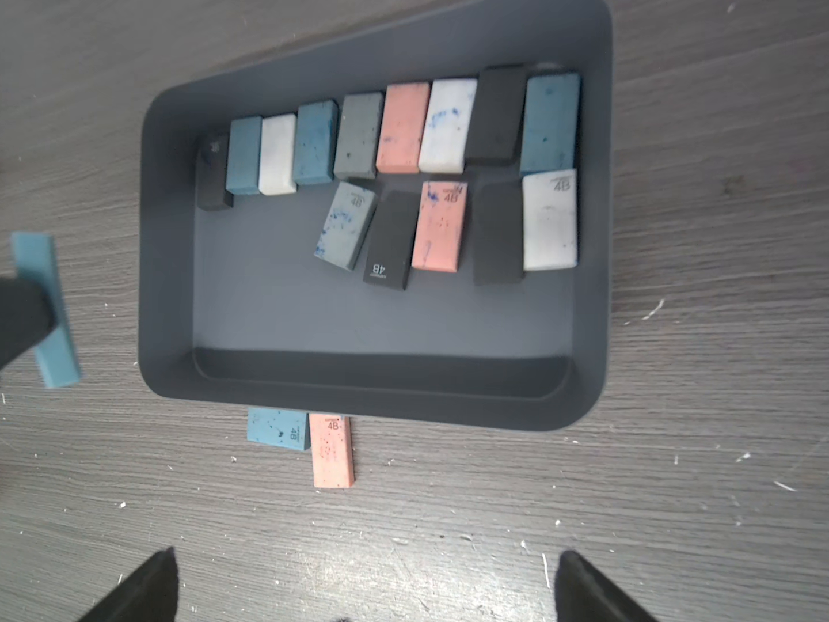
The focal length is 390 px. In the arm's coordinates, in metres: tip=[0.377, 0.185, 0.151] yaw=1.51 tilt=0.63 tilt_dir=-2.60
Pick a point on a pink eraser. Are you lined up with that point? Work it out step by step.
Pink eraser: at (444, 195)
Where the gripper would land, going straight down: (468, 454)
Offset right in the picture ≈ -0.010 m
Offset up in the picture ≈ 0.135 m
Picture right, in the arm's axes = (cos(yaw), sin(yaw)) = (cos(1.51), sin(1.51)) = (0.061, 0.998)
Picture up, in the arm's axes = (-sin(yaw), cos(yaw)) = (-0.998, 0.061)
Move = offset right · picture right + offset up · picture up = -0.010 · (0.061, 0.998) + 0.135 · (-0.998, 0.061) = (-0.135, -0.002) m
Goal = tip + move = (0.377, 0.185) + (-0.135, -0.002) = (0.242, 0.183) m
Distance to move = √((-0.135)² + (-0.002)²) = 0.135 m
Lined up (within 0.02 m)? 0.135 ≥ 0.02, so no
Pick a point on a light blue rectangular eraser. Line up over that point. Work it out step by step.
Light blue rectangular eraser: at (278, 428)
Where the gripper would land, going straight down: (468, 454)
Offset right in the picture ≈ -0.119 m
Offset up in the picture ≈ 0.009 m
Picture right, in the arm's axes = (cos(yaw), sin(yaw)) = (cos(1.51), sin(1.51)) = (0.061, 0.998)
Picture up, in the arm's axes = (-sin(yaw), cos(yaw)) = (-0.998, 0.061)
Move = offset right · picture right + offset up · picture up = -0.119 · (0.061, 0.998) + 0.009 · (-0.998, 0.061) = (-0.016, -0.118) m
Goal = tip + move = (0.377, 0.185) + (-0.016, -0.118) = (0.361, 0.067) m
Distance to move = √((-0.016)² + (-0.118)²) = 0.119 m
Lined up to begin with (within 0.02 m)? 0.119 ≥ 0.02, so no
